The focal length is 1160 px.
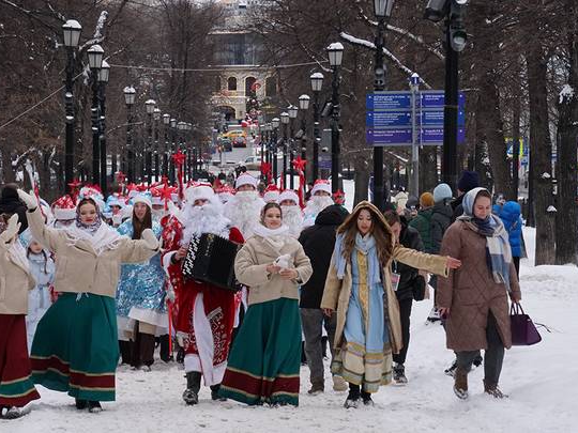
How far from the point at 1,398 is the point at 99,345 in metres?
0.89

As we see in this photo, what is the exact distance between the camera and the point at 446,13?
13874 millimetres

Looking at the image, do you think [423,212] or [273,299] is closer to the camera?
[273,299]

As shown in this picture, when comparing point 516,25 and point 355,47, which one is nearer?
point 516,25

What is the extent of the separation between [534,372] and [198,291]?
10.5 feet

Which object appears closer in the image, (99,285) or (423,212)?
(99,285)

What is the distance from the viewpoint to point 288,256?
9785mm

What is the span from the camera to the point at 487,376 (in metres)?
9.91

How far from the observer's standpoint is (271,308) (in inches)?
392

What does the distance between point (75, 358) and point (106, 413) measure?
1.71ft

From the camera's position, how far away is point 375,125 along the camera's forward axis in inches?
778

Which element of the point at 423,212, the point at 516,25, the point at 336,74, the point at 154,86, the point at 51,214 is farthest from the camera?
the point at 154,86

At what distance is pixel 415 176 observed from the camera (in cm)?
2172

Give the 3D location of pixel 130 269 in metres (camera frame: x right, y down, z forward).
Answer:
(-1.80, 0.61, 13.12)

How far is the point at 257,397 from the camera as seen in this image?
992cm

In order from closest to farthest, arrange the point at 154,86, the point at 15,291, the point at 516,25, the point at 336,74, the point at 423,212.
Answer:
1. the point at 15,291
2. the point at 423,212
3. the point at 516,25
4. the point at 336,74
5. the point at 154,86

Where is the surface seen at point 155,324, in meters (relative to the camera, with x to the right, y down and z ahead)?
(-1.47, 1.19, 12.81)

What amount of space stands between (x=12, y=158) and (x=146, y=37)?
21.4 meters

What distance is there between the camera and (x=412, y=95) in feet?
65.1

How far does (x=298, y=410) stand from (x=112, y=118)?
154ft

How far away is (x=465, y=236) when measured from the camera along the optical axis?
382 inches

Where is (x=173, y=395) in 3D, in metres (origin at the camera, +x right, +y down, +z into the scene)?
(-1.07, 1.67, 10.82)

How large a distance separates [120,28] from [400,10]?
803 inches
